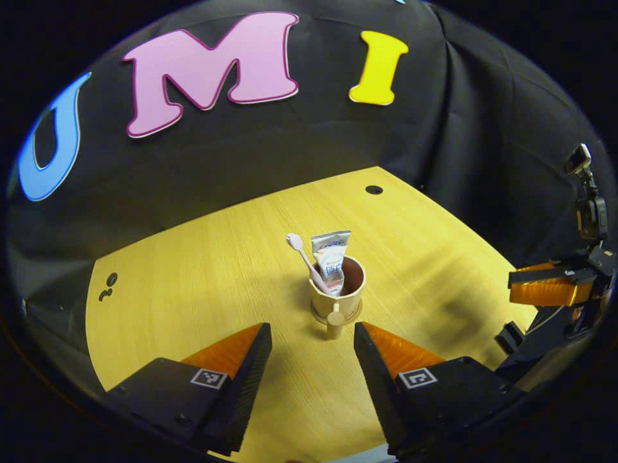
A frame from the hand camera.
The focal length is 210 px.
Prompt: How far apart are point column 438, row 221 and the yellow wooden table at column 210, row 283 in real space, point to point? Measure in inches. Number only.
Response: 23.3

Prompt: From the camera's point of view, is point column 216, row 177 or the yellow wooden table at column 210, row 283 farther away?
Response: point column 216, row 177

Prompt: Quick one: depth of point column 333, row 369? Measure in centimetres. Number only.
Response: 24.9

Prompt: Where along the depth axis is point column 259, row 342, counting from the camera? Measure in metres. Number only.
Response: 0.107

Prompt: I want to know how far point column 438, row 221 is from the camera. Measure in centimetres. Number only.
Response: 48.9

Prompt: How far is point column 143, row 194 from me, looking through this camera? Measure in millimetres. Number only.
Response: 385

